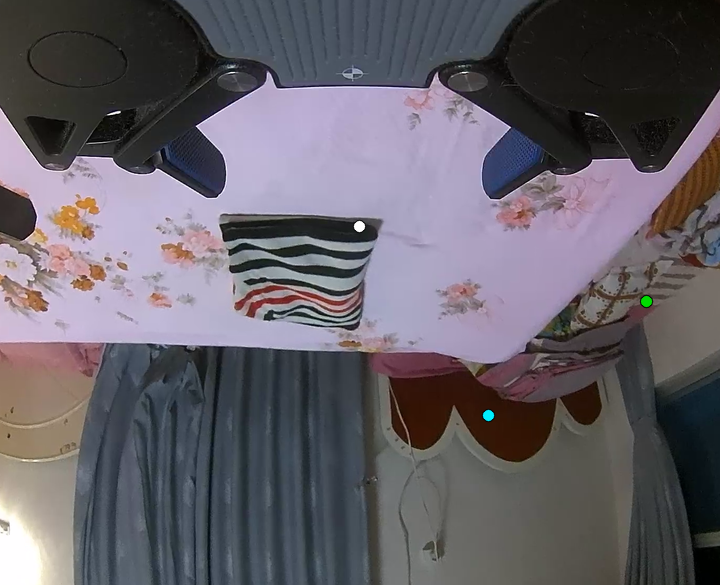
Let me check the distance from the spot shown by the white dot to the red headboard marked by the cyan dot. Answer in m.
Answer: 1.692 metres.
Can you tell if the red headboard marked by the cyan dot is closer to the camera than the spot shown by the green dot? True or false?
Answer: False.
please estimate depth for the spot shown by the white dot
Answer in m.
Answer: 0.522 metres.
